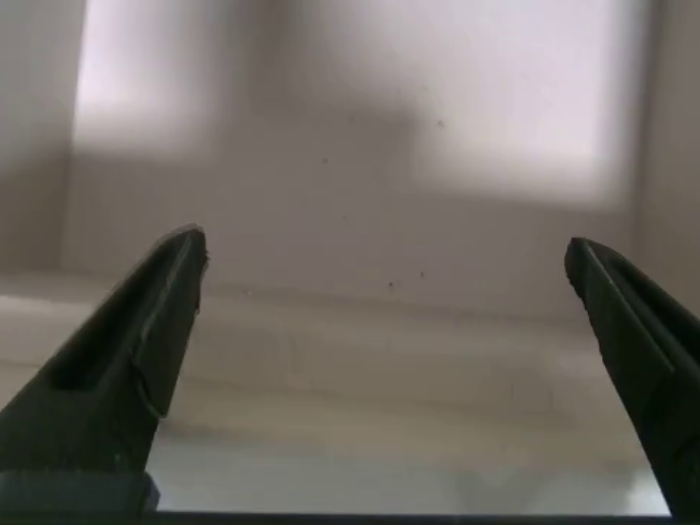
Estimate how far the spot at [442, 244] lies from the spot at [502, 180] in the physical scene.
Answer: Straight line: 5 cm.
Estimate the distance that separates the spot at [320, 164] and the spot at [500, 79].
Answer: I'd say 11 cm.
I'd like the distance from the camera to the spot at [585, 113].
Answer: Its depth is about 26 cm.
